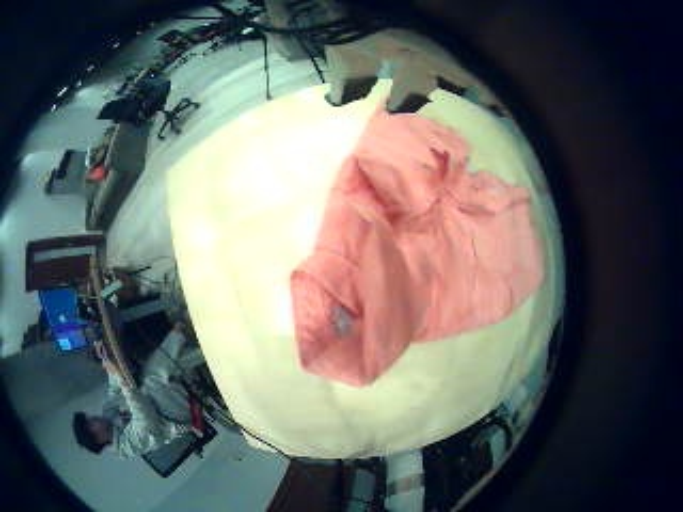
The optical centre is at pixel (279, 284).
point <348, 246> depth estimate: 17.1 cm
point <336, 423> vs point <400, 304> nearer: point <400, 304>
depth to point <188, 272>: 28.7 cm
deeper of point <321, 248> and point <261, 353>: point <261, 353>
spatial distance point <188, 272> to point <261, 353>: 20.5 cm
